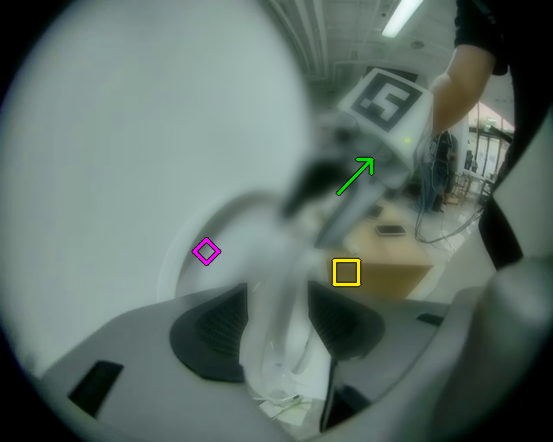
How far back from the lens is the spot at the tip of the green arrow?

11.0 centimeters.

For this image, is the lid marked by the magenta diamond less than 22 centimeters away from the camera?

Yes.

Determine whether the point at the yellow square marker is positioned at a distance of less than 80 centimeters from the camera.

Yes.

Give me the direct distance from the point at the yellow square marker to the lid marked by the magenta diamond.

48.4 centimeters.

